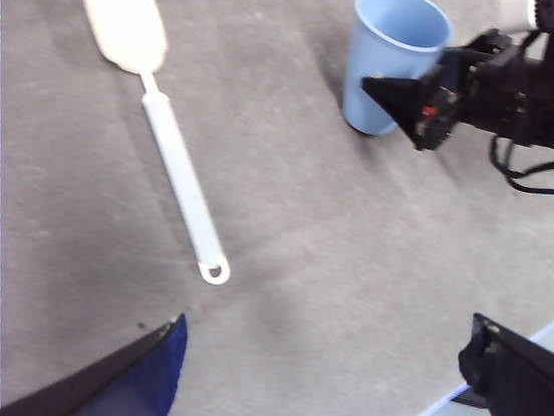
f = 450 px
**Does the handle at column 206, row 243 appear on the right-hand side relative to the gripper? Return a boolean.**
False

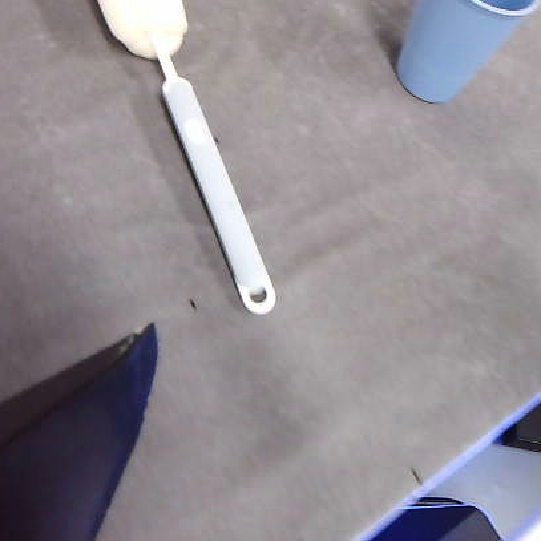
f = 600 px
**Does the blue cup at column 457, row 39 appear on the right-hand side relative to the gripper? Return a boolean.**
True

